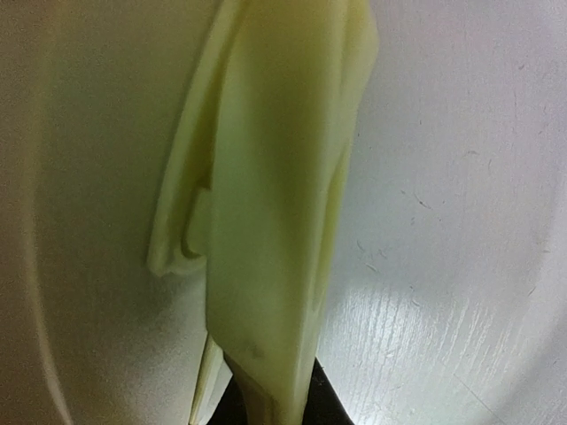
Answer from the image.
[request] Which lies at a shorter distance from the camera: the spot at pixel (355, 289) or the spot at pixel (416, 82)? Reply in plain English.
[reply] Of the spot at pixel (355, 289) and the spot at pixel (416, 82), nearest the camera position is the spot at pixel (416, 82).
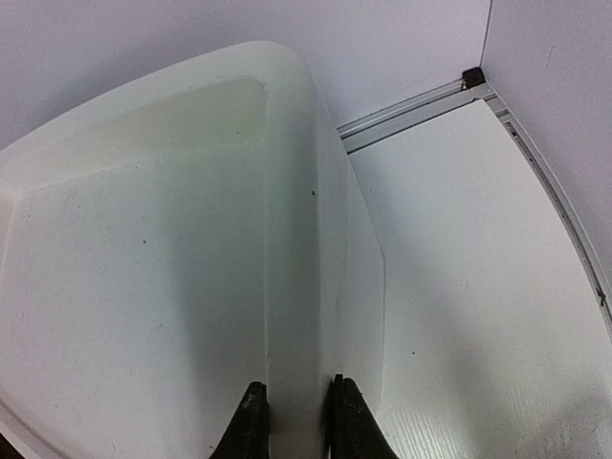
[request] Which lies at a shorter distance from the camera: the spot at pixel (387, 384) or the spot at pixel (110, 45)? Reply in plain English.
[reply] Of the spot at pixel (387, 384) and the spot at pixel (110, 45), nearest the camera position is the spot at pixel (110, 45).
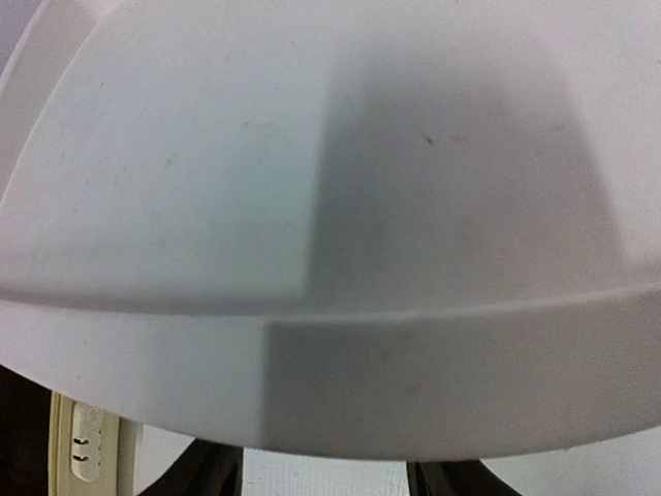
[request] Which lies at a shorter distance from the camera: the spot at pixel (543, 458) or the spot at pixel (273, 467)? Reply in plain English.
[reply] Of the spot at pixel (543, 458) and the spot at pixel (273, 467), nearest the camera position is the spot at pixel (543, 458).
